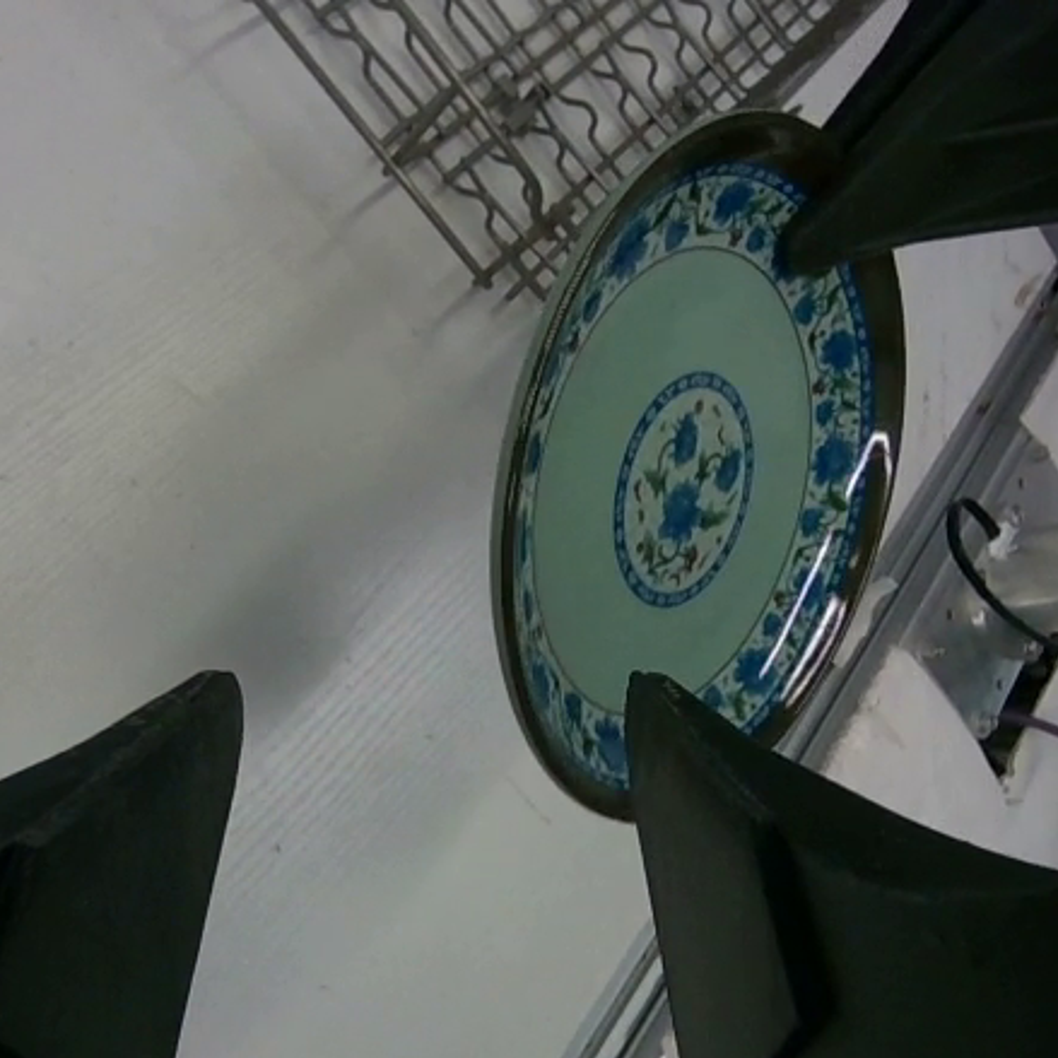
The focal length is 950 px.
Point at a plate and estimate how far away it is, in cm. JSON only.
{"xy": [697, 471], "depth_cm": 21.4}
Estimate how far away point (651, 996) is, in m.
0.433
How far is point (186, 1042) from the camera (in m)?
0.332
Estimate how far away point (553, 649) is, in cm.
18.6
